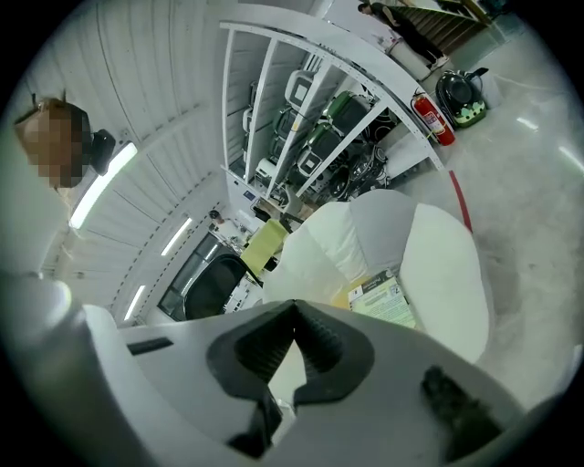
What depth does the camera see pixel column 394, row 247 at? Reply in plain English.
Around 0.403 m.
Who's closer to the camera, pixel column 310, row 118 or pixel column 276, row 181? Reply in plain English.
Pixel column 310, row 118, by the look of it.
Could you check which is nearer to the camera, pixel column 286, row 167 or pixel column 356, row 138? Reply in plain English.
Looks like pixel column 356, row 138.
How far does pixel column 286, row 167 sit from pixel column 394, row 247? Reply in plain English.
1.709 m
